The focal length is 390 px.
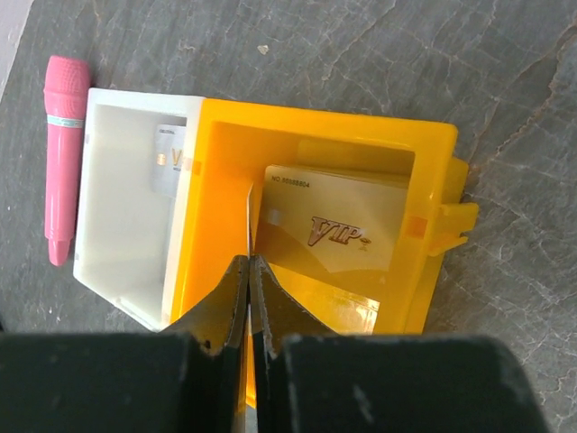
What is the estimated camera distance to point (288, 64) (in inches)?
10.09

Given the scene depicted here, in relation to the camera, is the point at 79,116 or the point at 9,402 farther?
the point at 79,116

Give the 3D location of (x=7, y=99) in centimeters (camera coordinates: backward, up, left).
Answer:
(-56.1, 18.1, 43.4)

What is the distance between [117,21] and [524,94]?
36.2 centimetres

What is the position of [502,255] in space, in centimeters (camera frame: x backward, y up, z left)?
(-19.1, -1.8, -10.0)

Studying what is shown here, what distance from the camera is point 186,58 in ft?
1.031

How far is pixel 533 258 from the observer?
0.603 feet

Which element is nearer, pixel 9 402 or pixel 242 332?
pixel 9 402

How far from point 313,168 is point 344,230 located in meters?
0.044

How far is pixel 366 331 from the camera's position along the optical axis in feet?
0.630

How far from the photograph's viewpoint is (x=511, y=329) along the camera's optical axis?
0.190 meters

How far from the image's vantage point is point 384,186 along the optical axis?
0.594 ft

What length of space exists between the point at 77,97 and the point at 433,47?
0.343 metres

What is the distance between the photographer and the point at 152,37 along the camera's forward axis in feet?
1.117

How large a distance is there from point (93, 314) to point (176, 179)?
242mm

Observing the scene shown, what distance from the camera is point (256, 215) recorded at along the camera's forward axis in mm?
226

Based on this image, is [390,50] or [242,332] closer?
[242,332]
